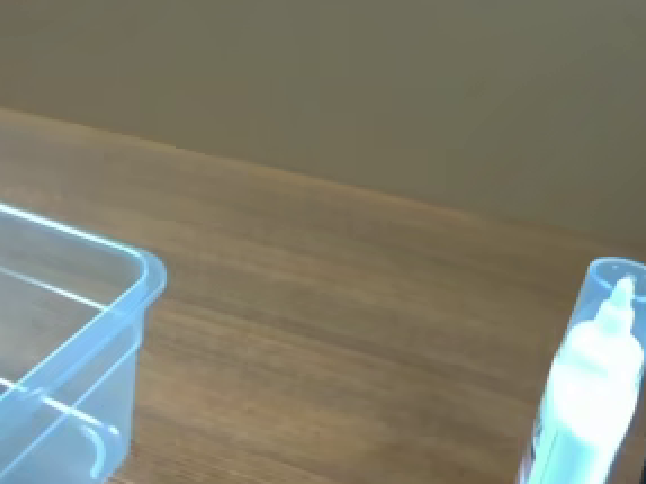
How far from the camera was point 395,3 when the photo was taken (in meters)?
0.56

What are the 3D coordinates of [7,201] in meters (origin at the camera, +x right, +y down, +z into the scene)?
(-0.236, -0.031, 0.541)

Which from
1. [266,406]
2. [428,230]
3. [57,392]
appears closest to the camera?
[57,392]

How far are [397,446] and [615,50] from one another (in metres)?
0.35

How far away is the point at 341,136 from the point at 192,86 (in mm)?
139

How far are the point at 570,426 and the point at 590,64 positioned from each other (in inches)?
14.32

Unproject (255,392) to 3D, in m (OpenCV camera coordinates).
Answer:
(-0.036, 0.079, 0.394)

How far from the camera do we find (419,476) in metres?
0.36

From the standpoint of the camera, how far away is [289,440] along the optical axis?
14.47 inches

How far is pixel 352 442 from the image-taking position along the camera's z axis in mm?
372

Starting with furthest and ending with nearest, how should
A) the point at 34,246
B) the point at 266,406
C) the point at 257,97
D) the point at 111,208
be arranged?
the point at 257,97, the point at 111,208, the point at 266,406, the point at 34,246

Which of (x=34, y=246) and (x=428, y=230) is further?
(x=428, y=230)

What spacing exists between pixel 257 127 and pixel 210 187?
7.5cm

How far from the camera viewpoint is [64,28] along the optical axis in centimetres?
64.1

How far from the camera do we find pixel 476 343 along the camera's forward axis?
46.1 cm

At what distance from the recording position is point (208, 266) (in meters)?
0.50

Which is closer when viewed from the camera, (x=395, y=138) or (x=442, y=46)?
(x=442, y=46)

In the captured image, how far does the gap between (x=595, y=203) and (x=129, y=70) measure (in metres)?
0.42

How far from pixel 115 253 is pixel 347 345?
175 millimetres

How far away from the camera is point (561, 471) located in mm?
276

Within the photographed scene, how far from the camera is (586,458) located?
0.877 feet

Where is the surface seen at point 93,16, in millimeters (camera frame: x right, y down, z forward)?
(-203, -199, 630)
